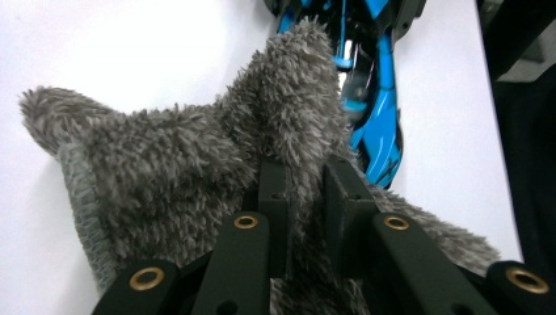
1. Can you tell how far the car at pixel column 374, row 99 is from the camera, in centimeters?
13.7
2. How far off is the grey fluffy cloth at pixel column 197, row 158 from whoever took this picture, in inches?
3.8
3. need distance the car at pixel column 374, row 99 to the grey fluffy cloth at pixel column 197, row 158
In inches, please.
3.5
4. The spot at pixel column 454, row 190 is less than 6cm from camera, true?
no
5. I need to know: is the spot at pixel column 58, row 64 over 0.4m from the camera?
no
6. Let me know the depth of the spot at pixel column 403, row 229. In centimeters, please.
6.6
